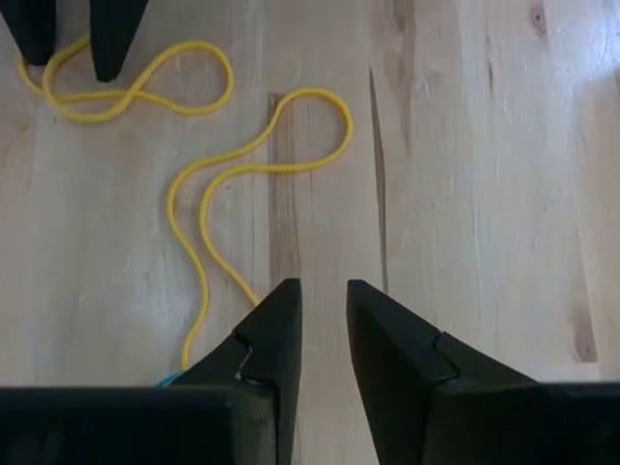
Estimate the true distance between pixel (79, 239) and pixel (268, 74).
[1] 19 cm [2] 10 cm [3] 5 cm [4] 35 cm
2
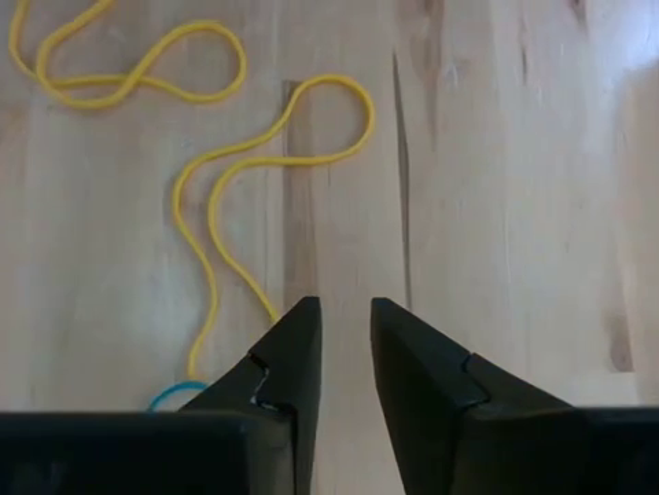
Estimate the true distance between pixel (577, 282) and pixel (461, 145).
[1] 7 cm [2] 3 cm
1
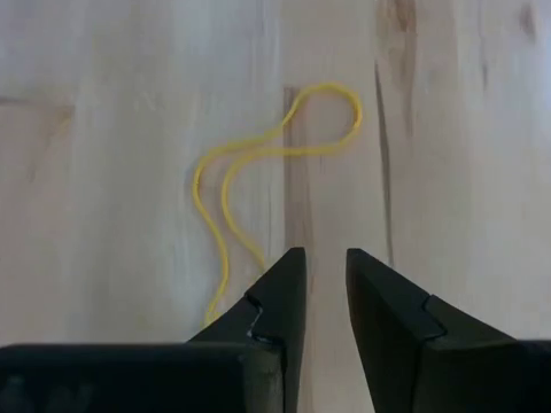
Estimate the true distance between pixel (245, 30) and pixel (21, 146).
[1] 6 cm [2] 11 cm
2
